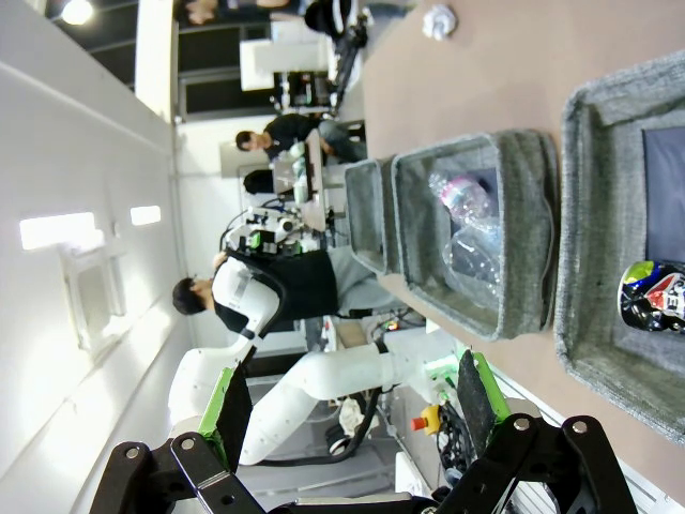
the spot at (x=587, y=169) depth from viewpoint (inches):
10.2
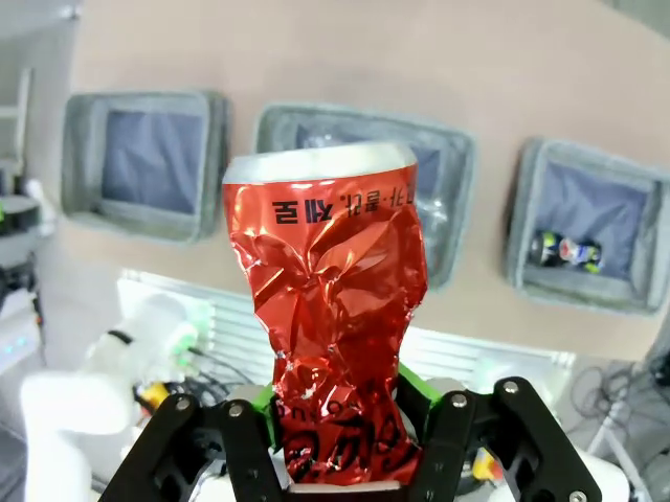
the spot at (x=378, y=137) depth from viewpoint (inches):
20.4
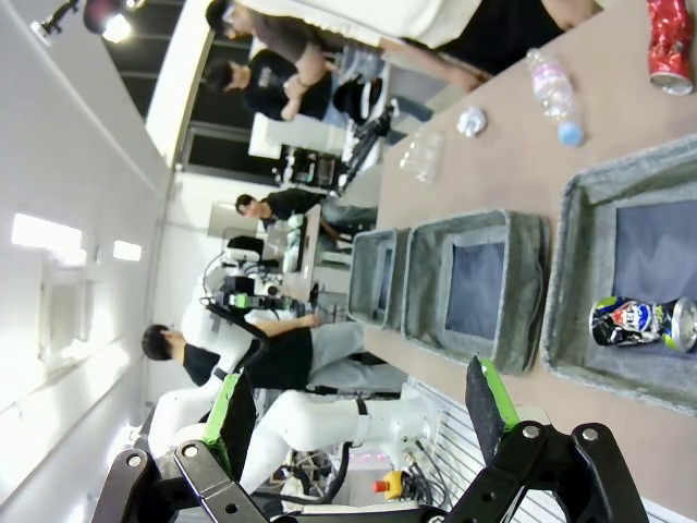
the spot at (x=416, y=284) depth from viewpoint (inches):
29.3
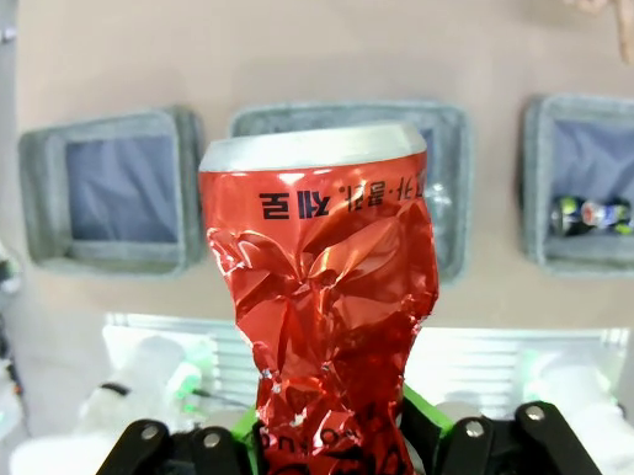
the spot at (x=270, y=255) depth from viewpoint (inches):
4.0
